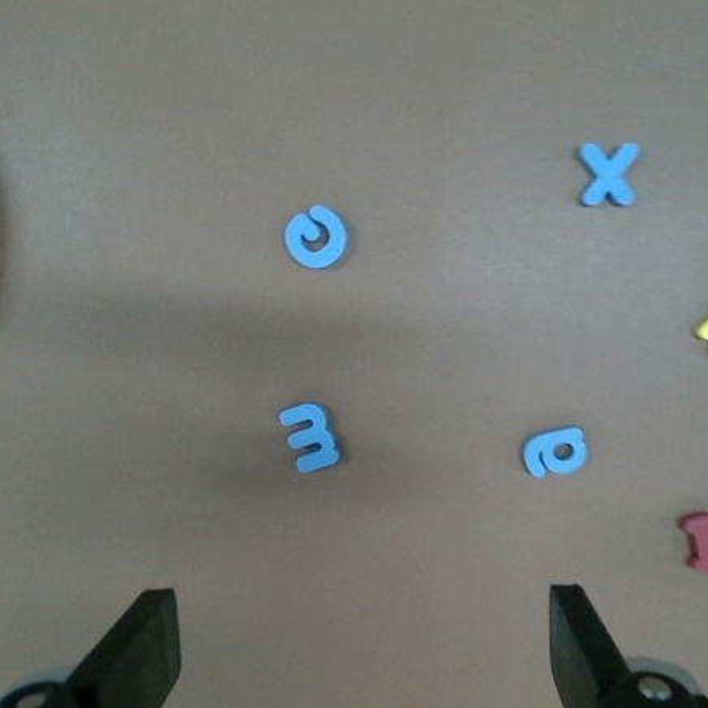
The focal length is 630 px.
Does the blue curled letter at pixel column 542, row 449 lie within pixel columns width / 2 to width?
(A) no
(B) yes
B
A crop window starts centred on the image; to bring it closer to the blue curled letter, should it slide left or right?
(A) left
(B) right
B
